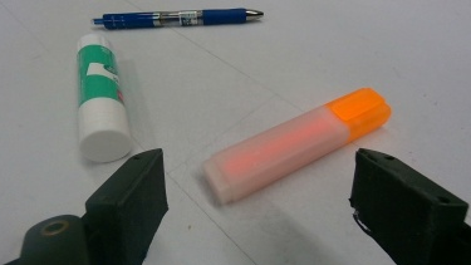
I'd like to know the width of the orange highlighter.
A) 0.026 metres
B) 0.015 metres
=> A
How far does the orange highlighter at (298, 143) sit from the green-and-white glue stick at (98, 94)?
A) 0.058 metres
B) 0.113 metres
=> B
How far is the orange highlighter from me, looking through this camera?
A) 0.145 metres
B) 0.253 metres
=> A
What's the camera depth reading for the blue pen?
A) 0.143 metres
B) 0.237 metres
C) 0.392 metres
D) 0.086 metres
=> B
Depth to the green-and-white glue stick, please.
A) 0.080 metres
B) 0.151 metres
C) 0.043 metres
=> B
